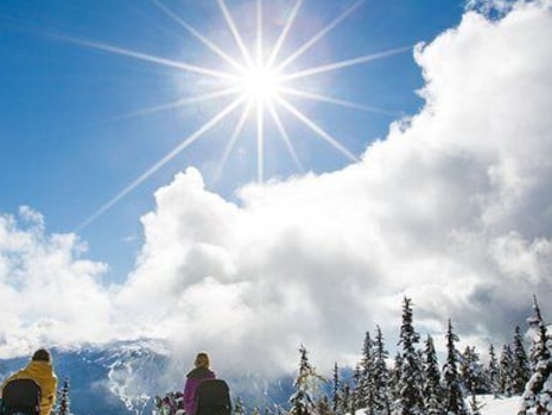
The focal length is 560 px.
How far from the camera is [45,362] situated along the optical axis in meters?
11.0

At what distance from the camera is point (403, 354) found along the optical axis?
46.2 meters

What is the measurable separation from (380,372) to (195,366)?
6737cm

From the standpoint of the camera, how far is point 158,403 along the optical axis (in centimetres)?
1320

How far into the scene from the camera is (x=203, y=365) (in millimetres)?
12224

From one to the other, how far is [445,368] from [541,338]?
20.6 metres

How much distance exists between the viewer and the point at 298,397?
44679 mm

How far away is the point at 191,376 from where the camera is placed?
12.1m

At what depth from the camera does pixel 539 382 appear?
3164 centimetres

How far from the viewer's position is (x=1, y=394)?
985 cm

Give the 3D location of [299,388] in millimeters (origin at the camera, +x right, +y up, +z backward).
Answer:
(1730, -14476, -44487)

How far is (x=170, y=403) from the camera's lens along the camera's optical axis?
13.0 meters

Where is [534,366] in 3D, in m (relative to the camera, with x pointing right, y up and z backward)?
(13.87, -8.80, -32.47)

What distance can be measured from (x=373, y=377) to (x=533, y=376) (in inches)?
1745

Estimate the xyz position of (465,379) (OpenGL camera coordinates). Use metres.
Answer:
(25.52, -23.86, -80.03)
